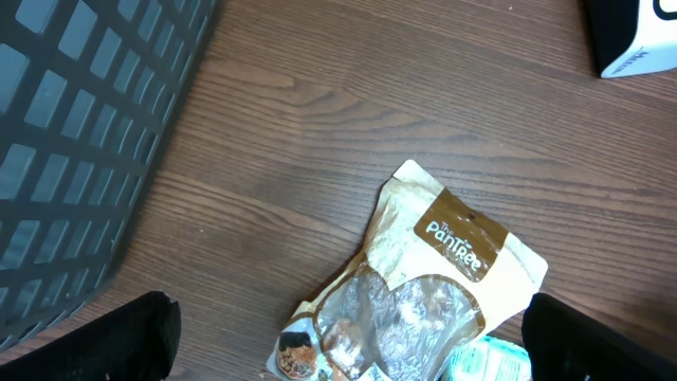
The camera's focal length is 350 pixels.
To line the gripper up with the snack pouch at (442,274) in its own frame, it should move 0.09 metres to the right and 0.12 metres down.
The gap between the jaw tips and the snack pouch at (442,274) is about 0.21 metres.
